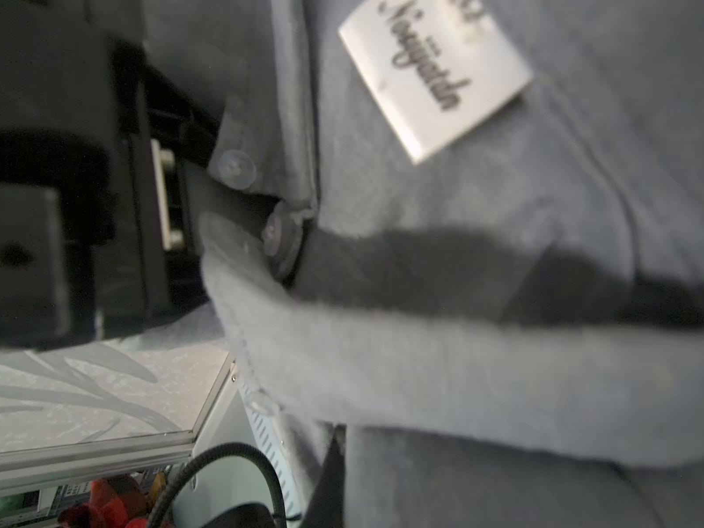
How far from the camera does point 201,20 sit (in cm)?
8.7

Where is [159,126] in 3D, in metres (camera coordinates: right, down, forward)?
(-0.051, -0.034, 0.080)

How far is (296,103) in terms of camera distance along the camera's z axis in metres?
0.081

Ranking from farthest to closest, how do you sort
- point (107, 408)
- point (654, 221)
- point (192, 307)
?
point (107, 408) → point (192, 307) → point (654, 221)

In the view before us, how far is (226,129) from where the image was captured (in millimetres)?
94

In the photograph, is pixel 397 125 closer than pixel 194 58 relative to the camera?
Yes

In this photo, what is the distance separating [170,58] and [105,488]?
0.639 metres

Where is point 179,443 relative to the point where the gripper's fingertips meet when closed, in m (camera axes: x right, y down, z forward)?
(-0.283, 0.224, 0.398)

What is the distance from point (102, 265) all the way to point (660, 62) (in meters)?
0.104

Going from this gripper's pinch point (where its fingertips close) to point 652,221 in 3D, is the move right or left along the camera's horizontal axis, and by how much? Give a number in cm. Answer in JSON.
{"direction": "right", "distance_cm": 4.5}

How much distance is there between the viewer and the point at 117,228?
0.217 feet

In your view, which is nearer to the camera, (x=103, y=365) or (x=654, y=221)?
(x=654, y=221)

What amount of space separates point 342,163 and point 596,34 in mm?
52

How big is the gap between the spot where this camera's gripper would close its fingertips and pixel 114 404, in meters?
0.486

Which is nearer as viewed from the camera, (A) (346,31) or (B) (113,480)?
(A) (346,31)

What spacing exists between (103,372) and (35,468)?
0.126 meters

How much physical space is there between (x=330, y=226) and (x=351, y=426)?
45 mm

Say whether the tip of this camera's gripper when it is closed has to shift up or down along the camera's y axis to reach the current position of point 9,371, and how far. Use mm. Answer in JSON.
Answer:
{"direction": "down", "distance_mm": 60}

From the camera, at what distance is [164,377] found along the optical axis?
0.447 m

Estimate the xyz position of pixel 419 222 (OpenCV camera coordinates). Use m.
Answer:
(0.014, -0.008, 0.062)

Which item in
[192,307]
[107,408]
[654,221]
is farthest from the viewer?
[107,408]

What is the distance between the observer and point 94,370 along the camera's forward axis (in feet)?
1.280

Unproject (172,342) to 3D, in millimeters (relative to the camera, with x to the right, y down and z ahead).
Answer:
(-48, 20, 82)

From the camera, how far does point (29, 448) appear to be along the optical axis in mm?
387

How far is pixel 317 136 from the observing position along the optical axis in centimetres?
8.2

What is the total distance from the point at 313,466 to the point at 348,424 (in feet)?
0.090

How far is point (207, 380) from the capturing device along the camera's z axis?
19.27 inches
